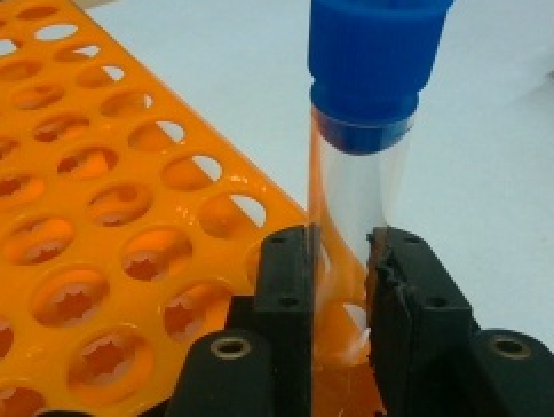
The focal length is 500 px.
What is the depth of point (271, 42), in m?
0.302
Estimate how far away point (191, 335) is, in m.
0.115
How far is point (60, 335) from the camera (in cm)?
11.0
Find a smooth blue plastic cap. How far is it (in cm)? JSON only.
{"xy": [376, 19], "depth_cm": 4.7}
